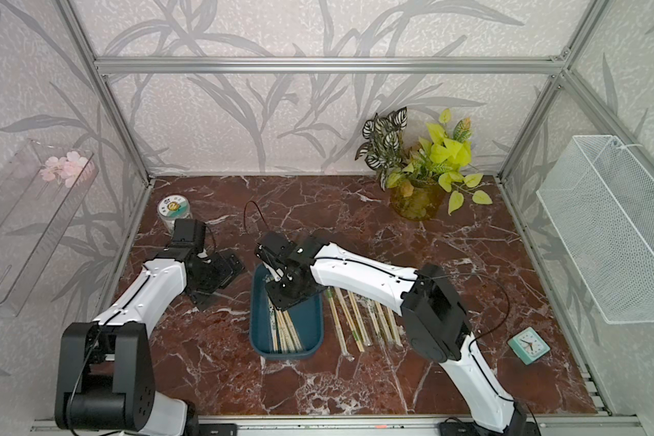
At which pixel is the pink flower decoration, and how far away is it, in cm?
(72, 167), 77.2 cm
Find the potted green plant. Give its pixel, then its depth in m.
(415, 175), 0.981 m
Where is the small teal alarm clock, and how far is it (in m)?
(527, 343), 0.860 m
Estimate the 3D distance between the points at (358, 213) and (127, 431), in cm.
82.0
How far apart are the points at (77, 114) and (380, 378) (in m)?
0.95
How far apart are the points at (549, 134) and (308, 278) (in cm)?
84.8
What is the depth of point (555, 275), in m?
1.04
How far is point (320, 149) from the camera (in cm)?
120.8
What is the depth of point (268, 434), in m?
0.77
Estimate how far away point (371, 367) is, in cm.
84.9
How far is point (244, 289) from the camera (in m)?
0.97
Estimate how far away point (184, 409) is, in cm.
65.2
